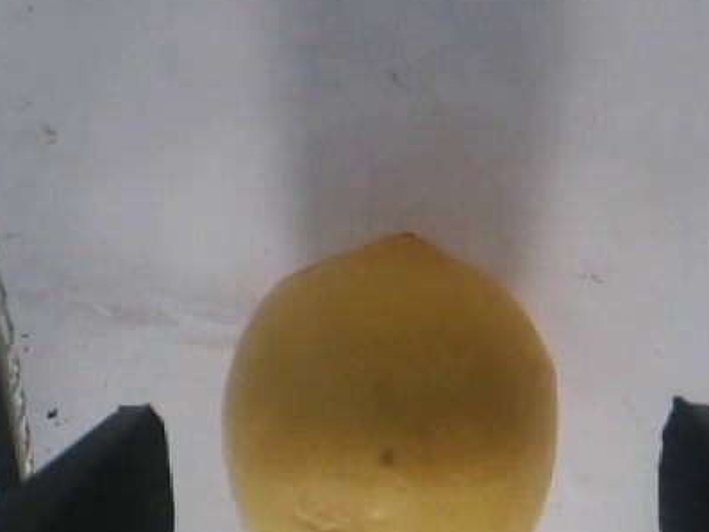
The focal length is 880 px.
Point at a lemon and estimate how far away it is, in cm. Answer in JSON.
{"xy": [393, 399], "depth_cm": 12.3}
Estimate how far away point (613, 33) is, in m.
0.162
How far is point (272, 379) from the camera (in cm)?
13.2
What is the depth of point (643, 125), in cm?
16.4
